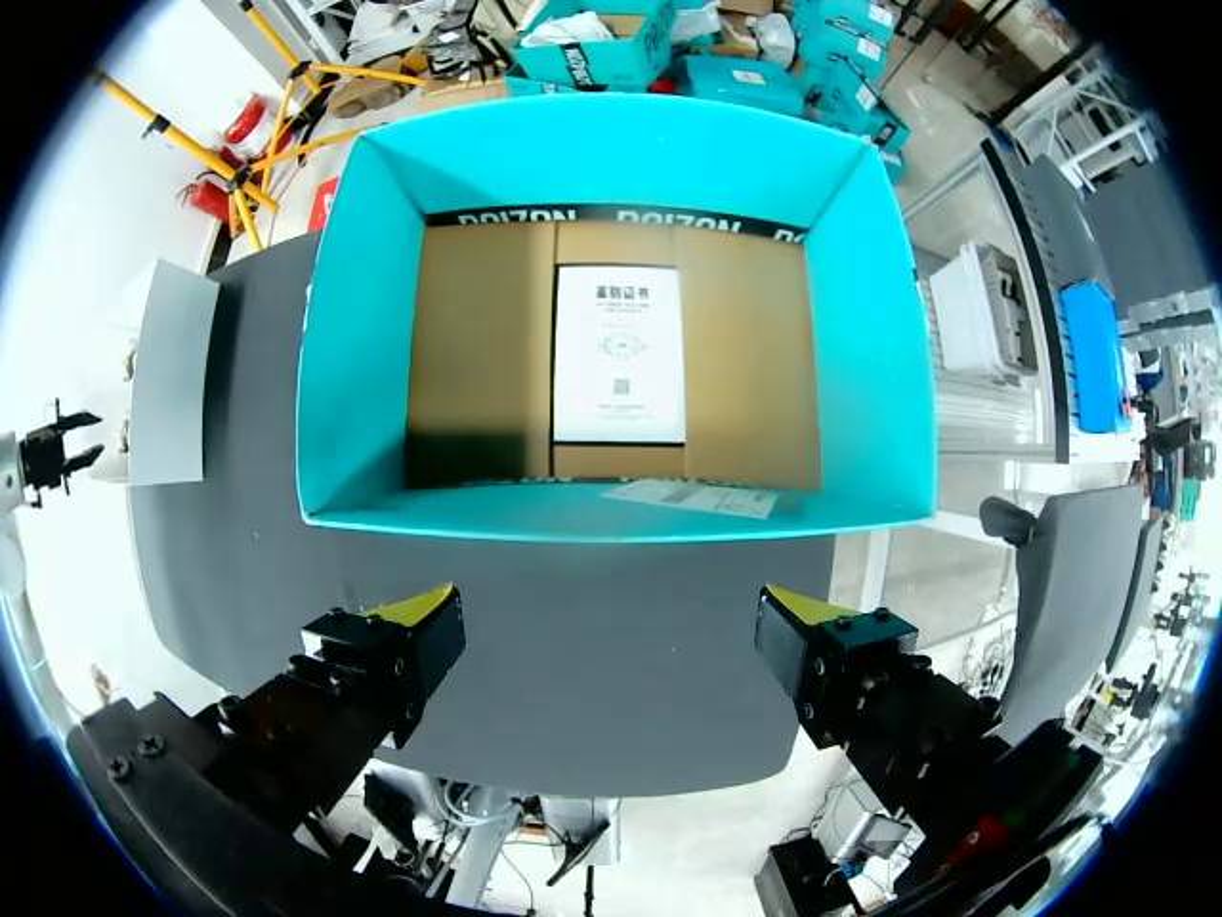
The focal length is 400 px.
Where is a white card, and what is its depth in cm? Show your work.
Pixel: (617, 354)
Opposite edges: (554, 355), (682, 355)
Span in pixels = 682 − 554 = 128 px
Real span ≈ 11.3 cm
Depth = focal length × real span / span in pixels = 400 × 11.3 / 128 = 35.3 cm
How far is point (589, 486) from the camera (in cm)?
31.8
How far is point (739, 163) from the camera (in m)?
0.251
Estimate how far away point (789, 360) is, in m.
0.346
